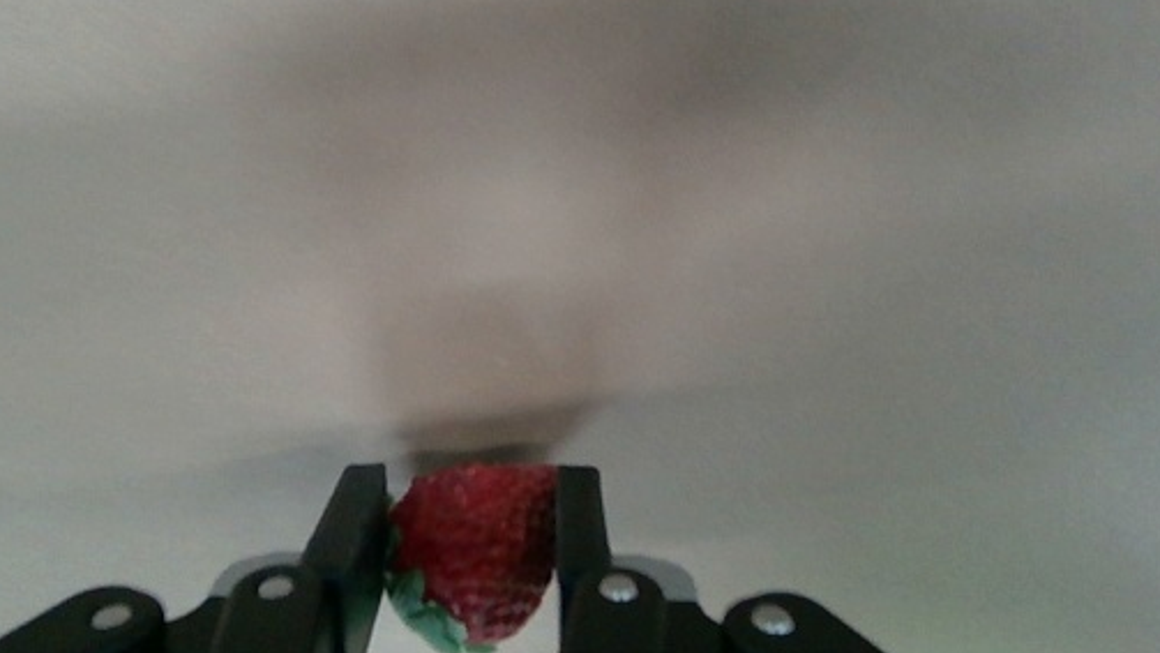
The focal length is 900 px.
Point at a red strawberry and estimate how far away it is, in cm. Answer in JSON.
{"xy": [469, 573], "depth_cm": 14.6}
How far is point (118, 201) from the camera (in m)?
0.144
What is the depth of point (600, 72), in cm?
13.8
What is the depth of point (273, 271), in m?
0.150
